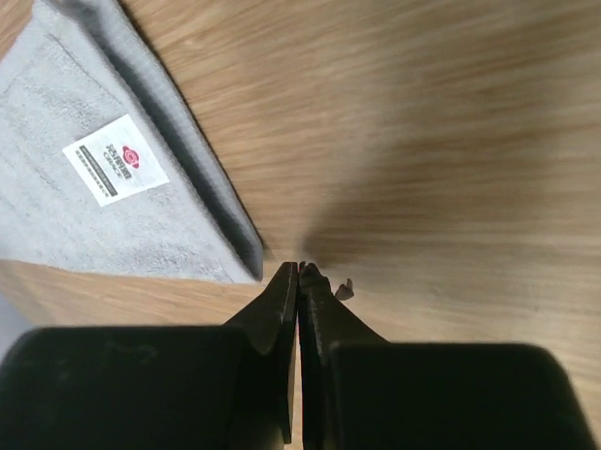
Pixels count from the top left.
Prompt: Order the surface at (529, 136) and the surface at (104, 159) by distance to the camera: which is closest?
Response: surface at (529, 136)

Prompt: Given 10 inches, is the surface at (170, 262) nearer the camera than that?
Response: Yep

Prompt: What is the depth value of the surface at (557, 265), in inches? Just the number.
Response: 3.8

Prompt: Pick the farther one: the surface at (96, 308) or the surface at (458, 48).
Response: surface at (96, 308)

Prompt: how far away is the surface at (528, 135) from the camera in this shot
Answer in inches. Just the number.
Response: 3.2

